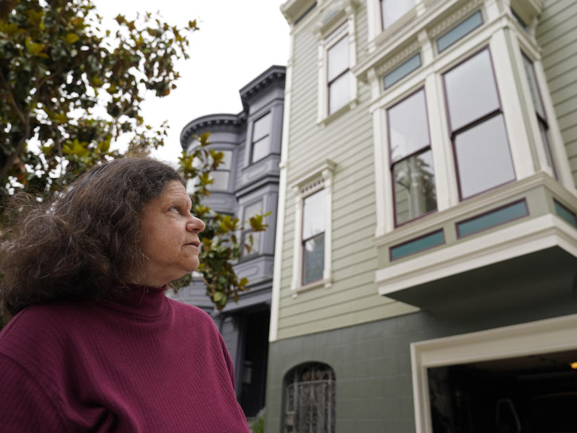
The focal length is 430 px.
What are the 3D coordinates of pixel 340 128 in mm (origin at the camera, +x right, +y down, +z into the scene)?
(1098, -1843, 9033)

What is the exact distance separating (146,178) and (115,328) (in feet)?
1.63

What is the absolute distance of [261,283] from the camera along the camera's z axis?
11768 mm

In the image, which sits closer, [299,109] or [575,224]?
[575,224]

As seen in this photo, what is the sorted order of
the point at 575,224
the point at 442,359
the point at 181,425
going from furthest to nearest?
the point at 442,359 > the point at 575,224 > the point at 181,425

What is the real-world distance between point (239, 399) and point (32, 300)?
12.4m

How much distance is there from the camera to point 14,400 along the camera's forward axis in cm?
93

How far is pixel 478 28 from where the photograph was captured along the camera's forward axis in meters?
6.10

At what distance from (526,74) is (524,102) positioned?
0.71 m

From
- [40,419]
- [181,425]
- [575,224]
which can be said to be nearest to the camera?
[40,419]

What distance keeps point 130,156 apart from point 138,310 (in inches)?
28.7

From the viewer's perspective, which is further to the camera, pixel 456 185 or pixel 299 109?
pixel 299 109

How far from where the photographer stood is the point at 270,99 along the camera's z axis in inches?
568

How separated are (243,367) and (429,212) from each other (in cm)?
864

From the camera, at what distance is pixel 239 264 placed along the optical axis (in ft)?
40.9

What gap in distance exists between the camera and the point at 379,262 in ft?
20.0

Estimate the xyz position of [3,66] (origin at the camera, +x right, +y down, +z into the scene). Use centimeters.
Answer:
(-274, -144, 419)

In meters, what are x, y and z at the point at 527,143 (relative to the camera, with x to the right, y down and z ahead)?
(2.77, -0.84, 4.94)

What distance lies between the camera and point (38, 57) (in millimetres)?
4154

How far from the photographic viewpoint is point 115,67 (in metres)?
5.28

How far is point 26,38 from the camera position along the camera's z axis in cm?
411

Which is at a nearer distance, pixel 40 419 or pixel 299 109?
pixel 40 419

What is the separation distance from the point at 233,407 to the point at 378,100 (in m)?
6.91
